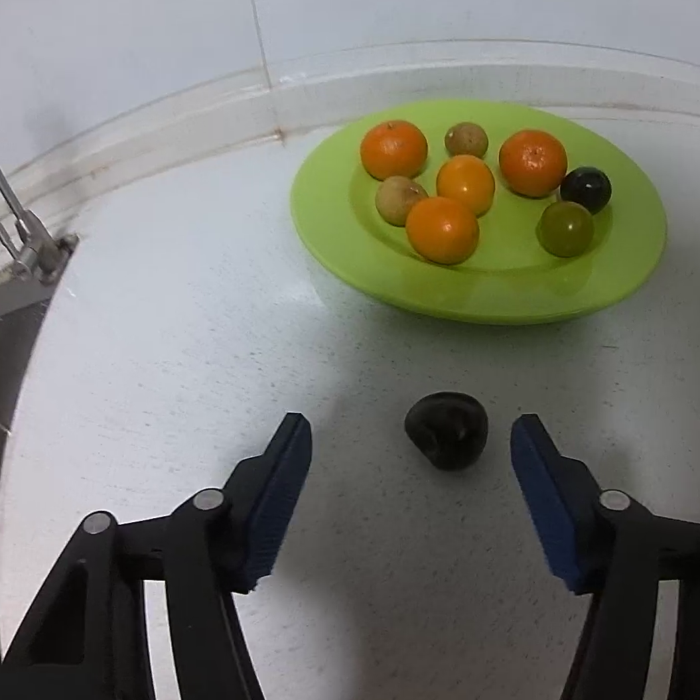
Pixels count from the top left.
For the dark fruit @ [446, 424] versus the orange @ [531, 155], the bigger one in real life is the orange.
the on-screen vertical direction for getting the green plate @ [509, 284] to the dark fruit @ [446, 424] is down
The side of the image the dark fruit @ [446, 424] must move toward to reach the green fruit @ [564, 227] is the right.
